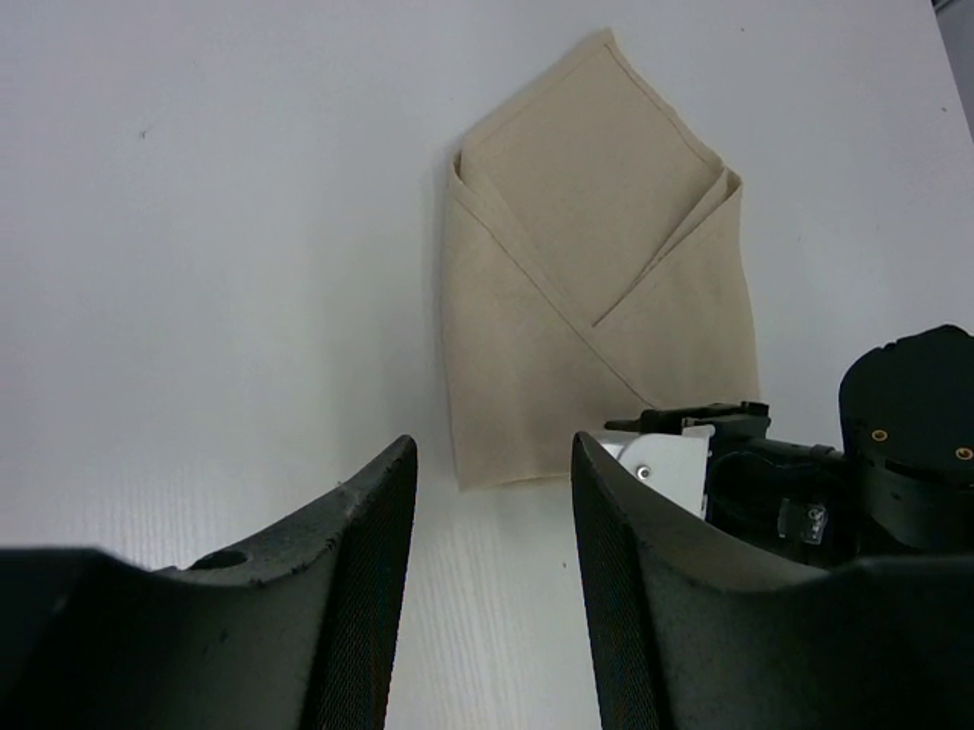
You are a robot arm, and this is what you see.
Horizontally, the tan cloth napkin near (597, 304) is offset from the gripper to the right.
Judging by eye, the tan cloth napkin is 42 cm from the camera.
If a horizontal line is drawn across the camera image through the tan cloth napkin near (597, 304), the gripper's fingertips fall below it.
